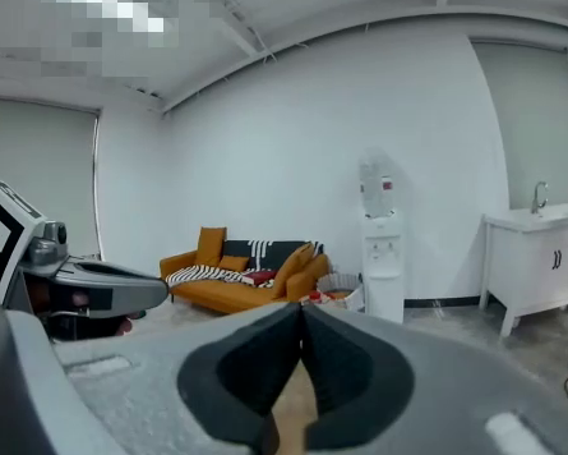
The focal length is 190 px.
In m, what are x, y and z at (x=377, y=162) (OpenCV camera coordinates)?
(0.682, -0.465, 1.271)

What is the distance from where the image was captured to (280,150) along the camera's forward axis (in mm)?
1865

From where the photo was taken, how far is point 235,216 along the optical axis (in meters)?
2.25

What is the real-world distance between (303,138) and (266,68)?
1054 mm

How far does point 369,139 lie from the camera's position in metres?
1.46

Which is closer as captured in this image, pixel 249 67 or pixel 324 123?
pixel 324 123

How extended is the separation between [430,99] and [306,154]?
4.012 ft

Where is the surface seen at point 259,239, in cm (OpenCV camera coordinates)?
(-26.7, 13.4, 212.8)

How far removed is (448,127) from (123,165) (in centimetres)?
381.0

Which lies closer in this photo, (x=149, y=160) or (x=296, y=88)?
(x=296, y=88)

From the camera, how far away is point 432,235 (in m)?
1.34

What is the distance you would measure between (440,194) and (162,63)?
3.37 meters

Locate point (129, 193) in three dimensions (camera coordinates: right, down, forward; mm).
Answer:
(-2217, -434, 2360)

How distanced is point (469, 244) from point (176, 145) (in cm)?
379.2

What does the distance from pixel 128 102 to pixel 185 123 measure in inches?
36.54

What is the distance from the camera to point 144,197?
255.5cm

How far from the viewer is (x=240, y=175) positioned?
2.14 meters

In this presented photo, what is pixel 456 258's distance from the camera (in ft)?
4.13

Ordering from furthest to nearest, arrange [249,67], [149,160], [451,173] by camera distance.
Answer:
[149,160] → [249,67] → [451,173]

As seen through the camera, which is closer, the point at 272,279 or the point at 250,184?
the point at 272,279

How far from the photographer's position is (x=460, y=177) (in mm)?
1161

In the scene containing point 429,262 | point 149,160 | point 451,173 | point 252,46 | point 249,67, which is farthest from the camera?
point 149,160

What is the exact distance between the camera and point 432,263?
1363 millimetres
